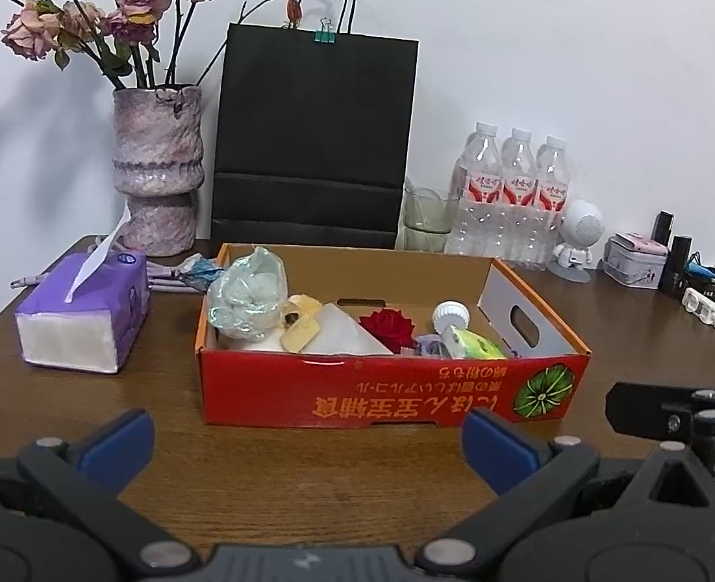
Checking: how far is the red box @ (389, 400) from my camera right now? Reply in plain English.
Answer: Roughly 0.372 meters from the viewpoint.
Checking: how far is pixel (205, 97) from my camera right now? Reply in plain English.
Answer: Roughly 0.660 meters from the viewpoint.
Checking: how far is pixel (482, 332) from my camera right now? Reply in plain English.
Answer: Roughly 0.558 meters from the viewpoint.
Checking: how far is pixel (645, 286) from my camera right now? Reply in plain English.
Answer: Roughly 0.803 meters from the viewpoint.
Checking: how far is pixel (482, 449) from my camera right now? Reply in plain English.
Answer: Roughly 0.130 meters from the viewpoint.
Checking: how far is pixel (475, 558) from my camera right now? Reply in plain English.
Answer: Roughly 0.059 meters from the viewpoint.
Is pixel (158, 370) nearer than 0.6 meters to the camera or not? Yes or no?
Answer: Yes
